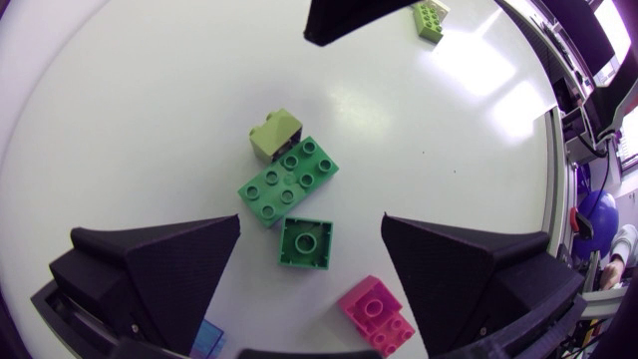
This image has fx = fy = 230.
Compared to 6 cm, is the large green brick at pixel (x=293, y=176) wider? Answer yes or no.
no

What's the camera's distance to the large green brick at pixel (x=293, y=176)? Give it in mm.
148 mm or so.

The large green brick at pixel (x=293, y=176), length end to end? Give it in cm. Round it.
That's around 6 cm.

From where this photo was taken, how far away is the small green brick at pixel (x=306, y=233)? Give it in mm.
Around 134 mm.

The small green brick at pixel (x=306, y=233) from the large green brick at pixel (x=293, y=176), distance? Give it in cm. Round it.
roughly 4 cm

